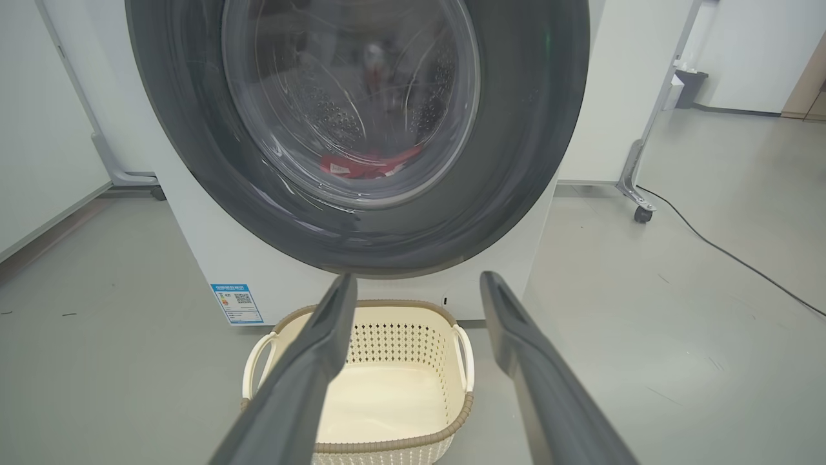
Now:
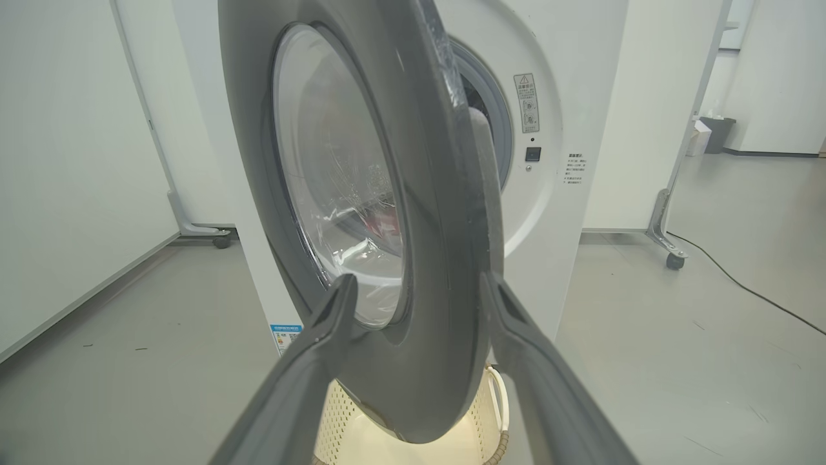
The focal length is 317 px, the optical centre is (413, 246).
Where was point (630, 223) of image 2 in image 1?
[602, 175]
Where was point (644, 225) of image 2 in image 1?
[615, 177]
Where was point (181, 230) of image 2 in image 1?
[112, 179]
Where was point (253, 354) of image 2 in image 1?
[198, 317]
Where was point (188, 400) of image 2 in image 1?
[122, 370]
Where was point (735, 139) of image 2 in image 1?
[706, 95]
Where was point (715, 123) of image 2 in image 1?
[688, 77]
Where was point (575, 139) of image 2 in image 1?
hidden
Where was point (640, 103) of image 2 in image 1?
[624, 44]
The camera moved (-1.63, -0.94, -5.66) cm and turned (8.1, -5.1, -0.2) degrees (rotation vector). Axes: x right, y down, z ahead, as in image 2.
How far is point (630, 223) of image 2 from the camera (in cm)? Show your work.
Same point in image 1: (602, 175)
Lens distortion: small
With the camera's turn undone = (602, 175) rotated by (-8.1, 5.1, 0.2) degrees = (638, 219)
Disparity in x = 638 - 630 = 8 px, too small to triangulate
Estimated depth ≈ 106.9 cm
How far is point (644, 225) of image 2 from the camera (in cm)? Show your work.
Same point in image 1: (615, 177)
Lens distortion: small
With the camera's turn undone = (615, 177) rotated by (-8.1, 5.1, 0.2) degrees = (652, 221)
Disparity in x = 652 - 644 = 8 px, too small to triangulate
Estimated depth ≈ 105.8 cm
